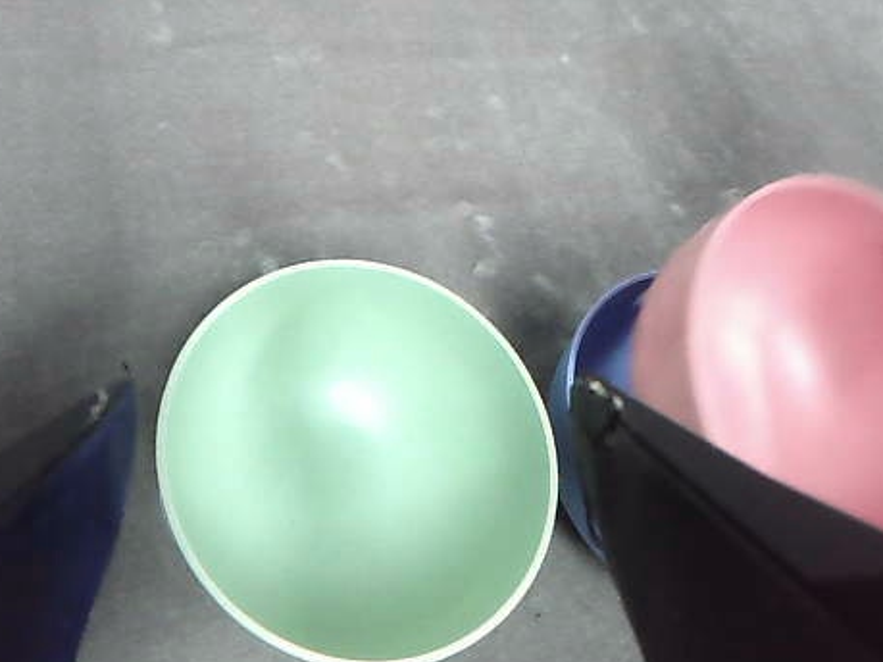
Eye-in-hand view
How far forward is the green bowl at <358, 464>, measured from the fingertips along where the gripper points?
205 mm
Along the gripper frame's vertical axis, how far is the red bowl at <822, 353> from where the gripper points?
96 mm down
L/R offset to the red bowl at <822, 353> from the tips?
185 mm to the right
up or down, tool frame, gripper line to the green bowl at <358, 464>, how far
158 mm down
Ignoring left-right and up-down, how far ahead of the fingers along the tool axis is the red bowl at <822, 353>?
193 mm
